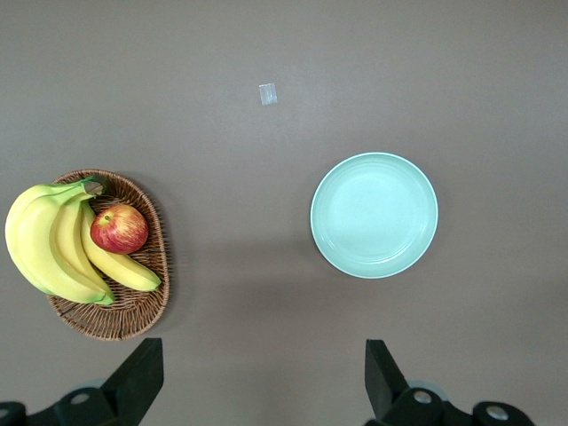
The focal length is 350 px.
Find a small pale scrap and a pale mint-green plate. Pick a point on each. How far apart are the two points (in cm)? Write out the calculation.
Small pale scrap: at (269, 98), depth ≈ 53.1 cm
Pale mint-green plate: at (374, 204), depth ≈ 54.8 cm
Offset across the image ≈ 23.3 cm
Depth offset = 54.8 - 53.1 = 1.7 cm
Total distance = √(offset across the image² + depth offset²) = √(23.3² + 1.7²) = 23.4 cm
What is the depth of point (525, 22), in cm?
50.8
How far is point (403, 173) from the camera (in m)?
0.54
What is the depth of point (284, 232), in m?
0.56
